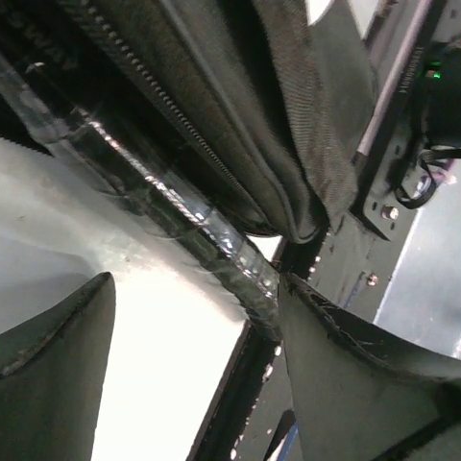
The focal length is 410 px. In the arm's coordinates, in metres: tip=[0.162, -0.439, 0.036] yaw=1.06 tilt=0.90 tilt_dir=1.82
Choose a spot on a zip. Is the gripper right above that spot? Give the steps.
Zip: pixel (132, 64)
Going straight down, the gripper lands at: (155, 262)
Error right in the picture ≈ -0.037 m
Error up in the picture ≈ 0.070 m
Picture right, in the arm's axes = (cos(yaw), sin(yaw)) = (cos(1.06), sin(1.06)) = (0.489, 0.872)
Picture up, in the arm's axes = (-sin(yaw), cos(yaw)) = (-0.872, 0.489)
Move = error right × picture right + error up × picture up = -0.037 × (0.489, 0.872) + 0.070 × (-0.872, 0.489) = (-0.079, 0.002) m
Target = tip + move = (0.162, -0.439) + (-0.079, 0.002) = (0.083, -0.437) m
Length of the move = √((-0.079)² + 0.002²) = 0.079 m
Lined up (within 0.02 m)? 0.079 ≥ 0.02, so no
